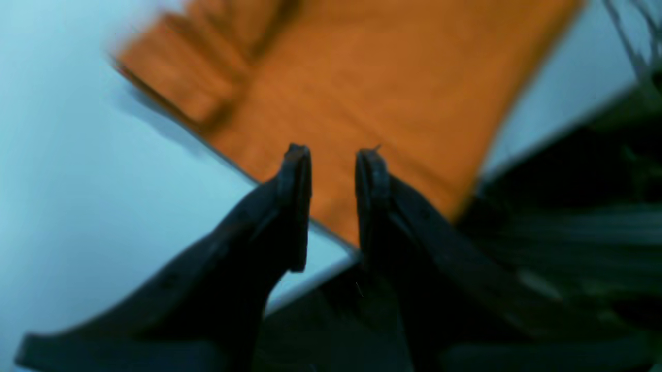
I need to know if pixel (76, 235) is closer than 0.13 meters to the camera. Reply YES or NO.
NO.
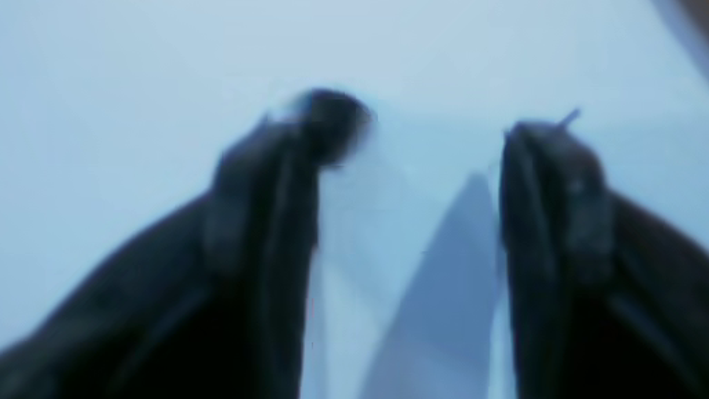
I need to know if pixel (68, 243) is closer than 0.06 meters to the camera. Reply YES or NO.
NO.
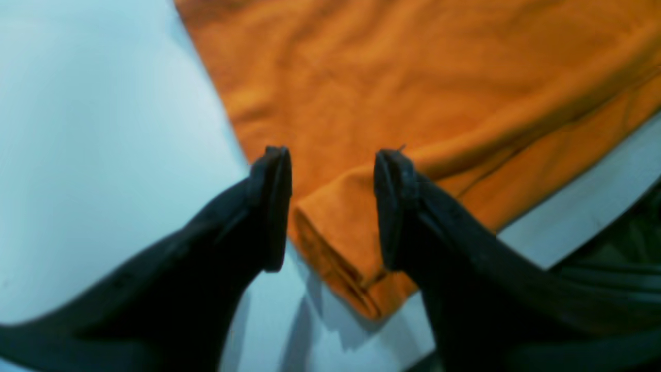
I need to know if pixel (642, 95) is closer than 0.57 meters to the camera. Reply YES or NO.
YES.
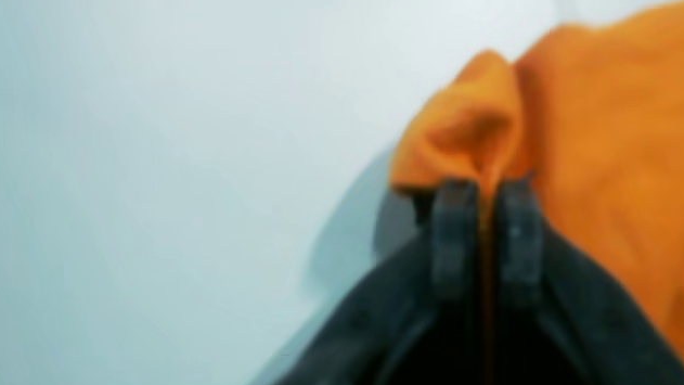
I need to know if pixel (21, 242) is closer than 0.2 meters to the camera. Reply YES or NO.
YES.
